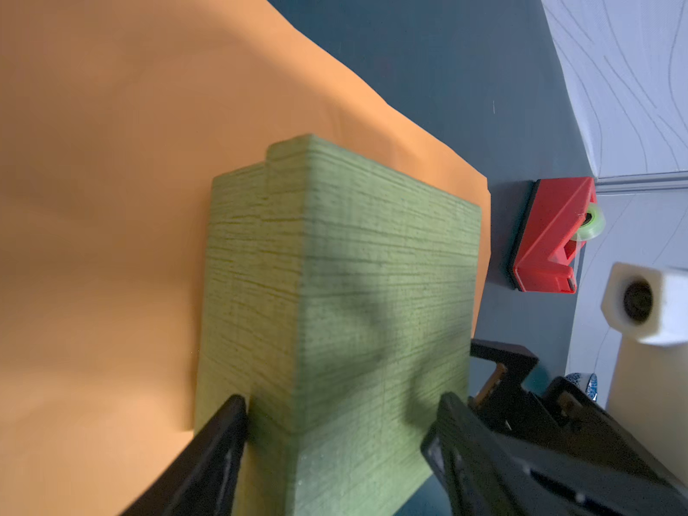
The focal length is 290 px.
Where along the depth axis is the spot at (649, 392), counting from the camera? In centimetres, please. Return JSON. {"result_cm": 13.6}
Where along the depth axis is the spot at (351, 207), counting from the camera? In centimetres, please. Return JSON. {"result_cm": 8.7}
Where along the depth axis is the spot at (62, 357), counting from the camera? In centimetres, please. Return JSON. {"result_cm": 11.1}
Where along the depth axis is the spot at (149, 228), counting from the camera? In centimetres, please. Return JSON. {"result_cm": 12.5}
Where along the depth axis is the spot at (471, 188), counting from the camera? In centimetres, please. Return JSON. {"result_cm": 30.6}
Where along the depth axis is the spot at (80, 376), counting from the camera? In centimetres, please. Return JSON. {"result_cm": 11.5}
